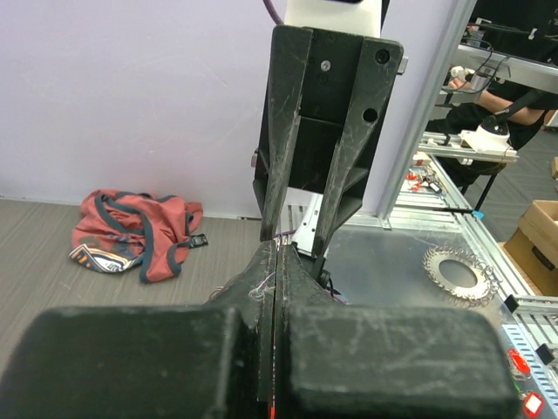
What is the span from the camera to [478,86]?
872mm

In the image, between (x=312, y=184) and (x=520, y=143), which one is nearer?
(x=312, y=184)

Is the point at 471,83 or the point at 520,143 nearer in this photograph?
the point at 471,83

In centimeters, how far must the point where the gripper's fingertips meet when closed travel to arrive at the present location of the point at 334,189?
4.7

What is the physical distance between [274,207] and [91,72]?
69.6 cm

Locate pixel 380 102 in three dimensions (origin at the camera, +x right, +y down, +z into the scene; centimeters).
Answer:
(5.5, -5.9, 18.5)

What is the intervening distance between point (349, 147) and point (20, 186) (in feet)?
3.142

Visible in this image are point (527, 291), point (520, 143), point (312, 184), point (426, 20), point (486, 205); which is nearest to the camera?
point (312, 184)

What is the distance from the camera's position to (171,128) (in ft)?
2.502

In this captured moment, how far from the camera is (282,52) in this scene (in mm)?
188

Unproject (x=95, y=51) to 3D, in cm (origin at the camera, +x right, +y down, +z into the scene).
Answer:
(-36.0, -31.2, 66.2)

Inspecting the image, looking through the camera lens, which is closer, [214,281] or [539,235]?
[214,281]

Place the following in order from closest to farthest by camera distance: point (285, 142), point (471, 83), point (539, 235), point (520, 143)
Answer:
point (285, 142) < point (471, 83) < point (539, 235) < point (520, 143)

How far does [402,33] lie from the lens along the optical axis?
25.72 inches

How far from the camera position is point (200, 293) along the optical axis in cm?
66.1

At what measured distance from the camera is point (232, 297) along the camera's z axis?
0.086 metres

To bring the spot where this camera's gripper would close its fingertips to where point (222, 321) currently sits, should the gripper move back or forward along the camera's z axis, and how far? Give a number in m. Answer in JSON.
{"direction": "back", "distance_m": 0.111}

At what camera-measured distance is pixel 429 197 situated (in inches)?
40.26

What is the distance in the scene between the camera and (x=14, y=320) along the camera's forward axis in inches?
22.47

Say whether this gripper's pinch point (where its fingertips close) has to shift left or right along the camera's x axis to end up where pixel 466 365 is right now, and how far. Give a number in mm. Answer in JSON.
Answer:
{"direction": "right", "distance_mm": 20}

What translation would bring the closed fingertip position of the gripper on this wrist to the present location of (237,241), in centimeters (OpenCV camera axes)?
(-9.3, 5.3, 63.7)

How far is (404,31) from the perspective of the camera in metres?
0.652

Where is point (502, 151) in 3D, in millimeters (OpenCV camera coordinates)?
(832, -220, 1257)

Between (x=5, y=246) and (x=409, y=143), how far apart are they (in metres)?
0.894

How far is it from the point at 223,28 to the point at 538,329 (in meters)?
0.864

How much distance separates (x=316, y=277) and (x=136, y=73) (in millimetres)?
539

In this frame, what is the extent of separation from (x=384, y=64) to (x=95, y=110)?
0.727 m
